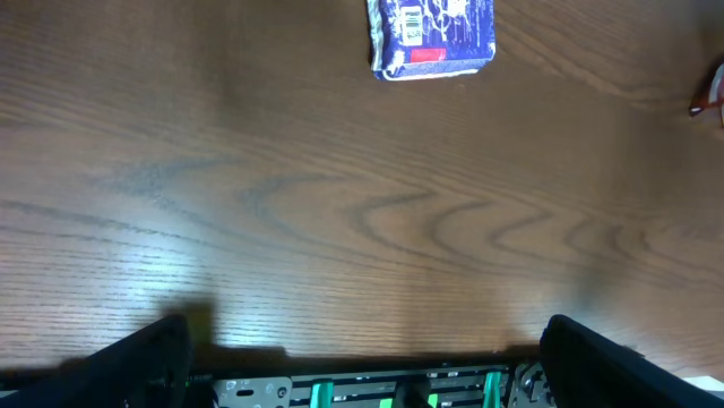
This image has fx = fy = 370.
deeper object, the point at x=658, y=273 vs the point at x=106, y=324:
The point at x=658, y=273
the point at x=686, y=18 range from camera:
568 mm
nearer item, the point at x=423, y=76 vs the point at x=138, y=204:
The point at x=138, y=204
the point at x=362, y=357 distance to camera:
423 mm
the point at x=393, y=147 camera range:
402 mm
